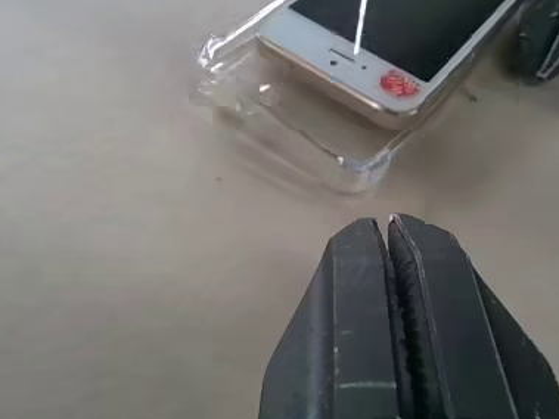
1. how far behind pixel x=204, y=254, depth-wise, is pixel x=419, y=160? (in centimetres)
2.3cm
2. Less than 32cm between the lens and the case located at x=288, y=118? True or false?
True
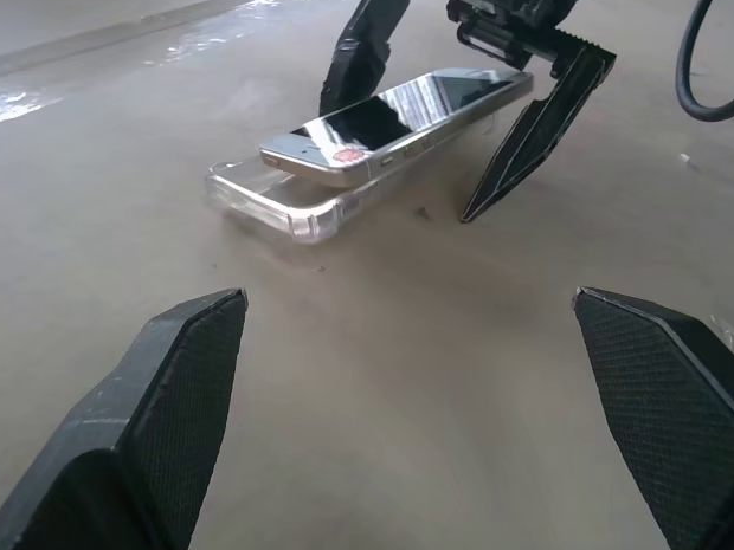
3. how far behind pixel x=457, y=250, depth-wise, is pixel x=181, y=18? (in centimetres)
9.9cm
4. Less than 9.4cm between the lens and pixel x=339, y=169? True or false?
False
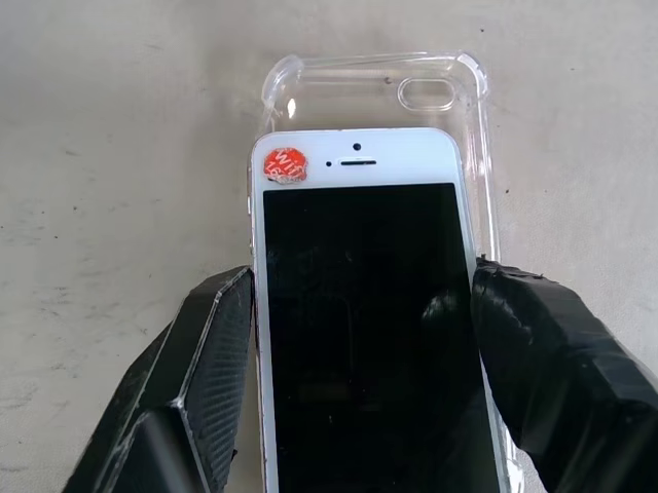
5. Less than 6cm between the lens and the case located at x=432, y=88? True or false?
False
